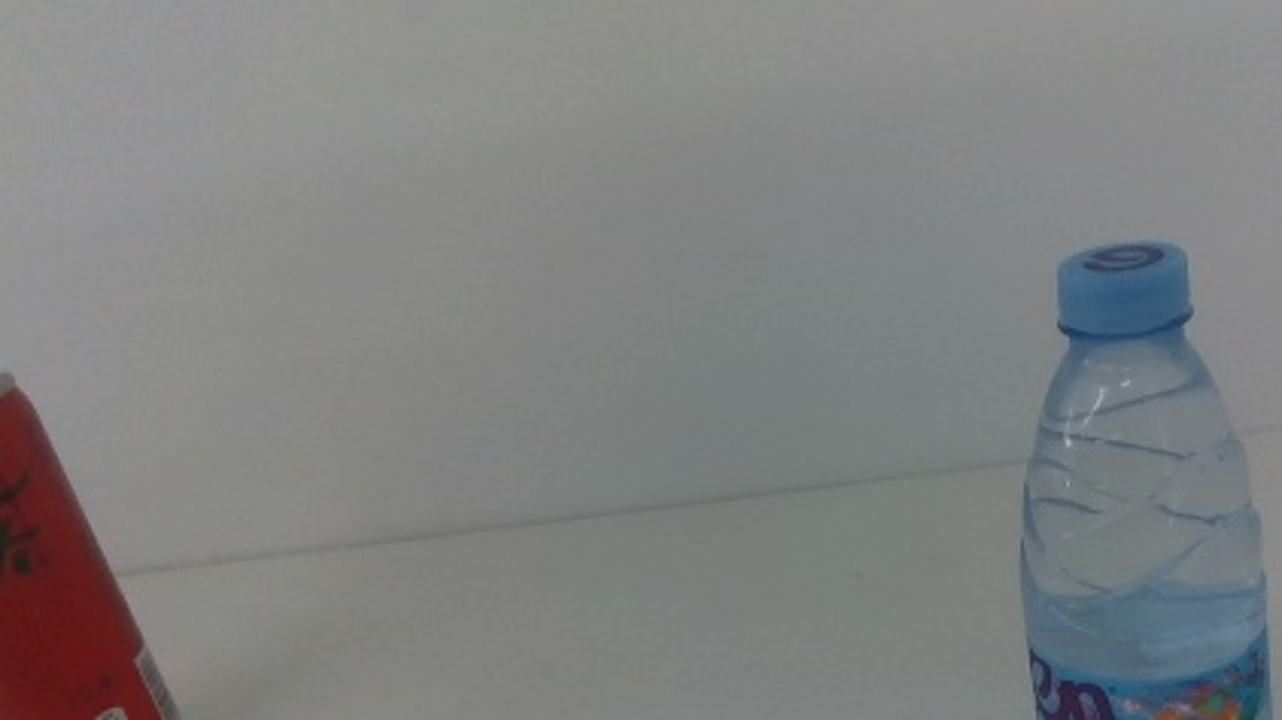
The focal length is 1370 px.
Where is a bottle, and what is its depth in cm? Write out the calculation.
Position in the image: (1140, 517)
Opposite edges: (1022, 558), (1258, 535)
Span in pixels = sqrt((1258 - 1022)^2 + (558 - 535)^2) = 237 px
True span ≈ 5.8 cm
Depth = focal length * true span / span in pixels = 1370 * 5.8 / 237 = 33.5 cm
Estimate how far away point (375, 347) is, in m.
0.63
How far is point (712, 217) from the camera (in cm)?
58.5
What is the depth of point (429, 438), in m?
0.65
